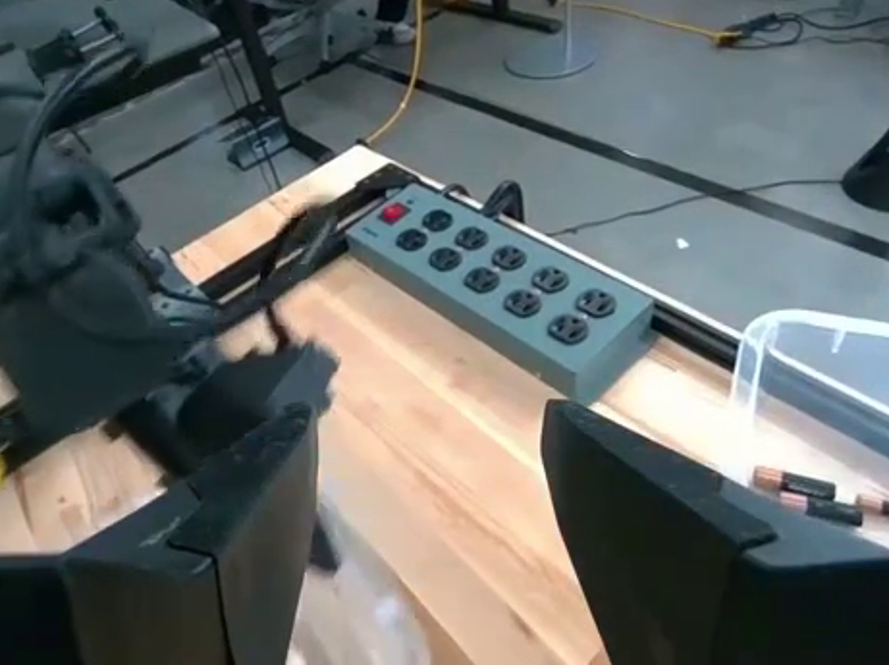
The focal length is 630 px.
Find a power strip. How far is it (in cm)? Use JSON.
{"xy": [550, 311], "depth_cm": 56.4}
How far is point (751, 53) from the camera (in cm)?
264.9
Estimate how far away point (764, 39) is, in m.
2.71
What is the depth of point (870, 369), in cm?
48.7
